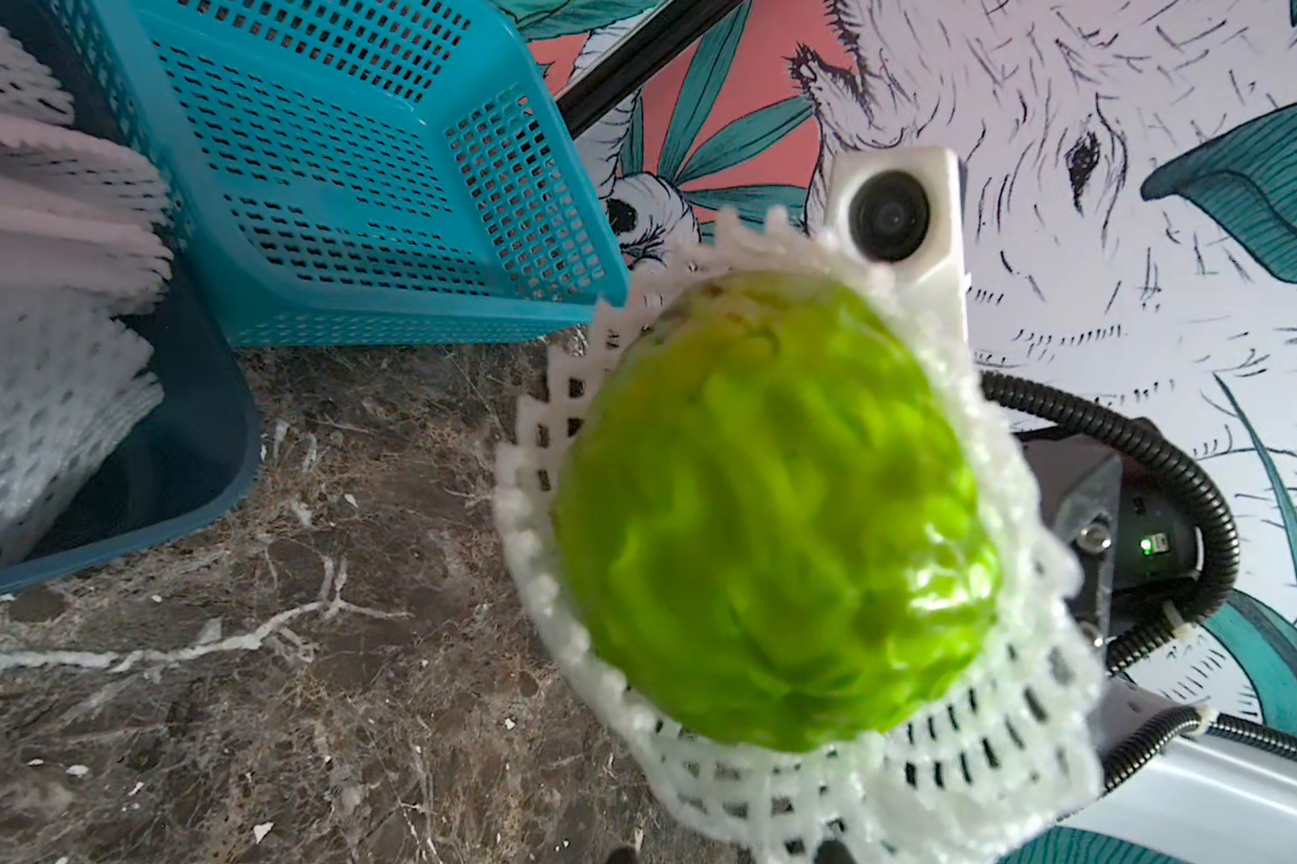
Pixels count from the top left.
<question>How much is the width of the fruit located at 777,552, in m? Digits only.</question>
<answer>0.058</answer>
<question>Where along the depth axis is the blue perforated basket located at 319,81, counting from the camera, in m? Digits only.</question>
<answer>0.482</answer>
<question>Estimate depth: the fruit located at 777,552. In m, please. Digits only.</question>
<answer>0.086</answer>
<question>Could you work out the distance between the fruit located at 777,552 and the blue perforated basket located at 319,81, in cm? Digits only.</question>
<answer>56.7</answer>
